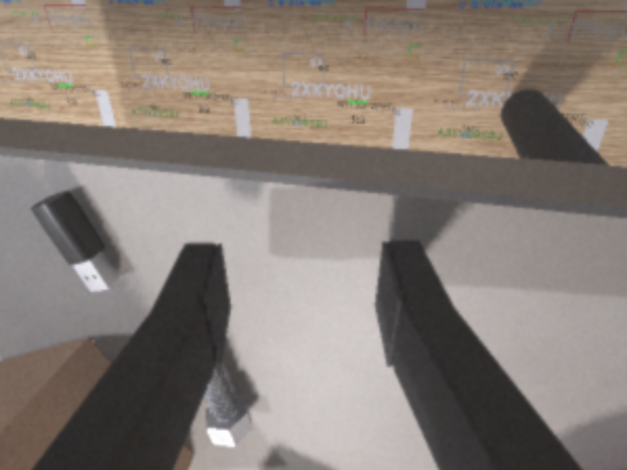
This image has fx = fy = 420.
Between the plug @ (76, 240) and the bolt @ (225, 412), the one that lies farther from the camera is the bolt.
The distance from the camera to the spot at (453, 95) exceeds that to the spot at (28, 319) by 682 millimeters.
The spot at (548, 175) lies at a distance from the plug @ (76, 240) of about 140 millimeters.
The bolt @ (225, 412) and the spot at (307, 70) are 852 millimeters apart.
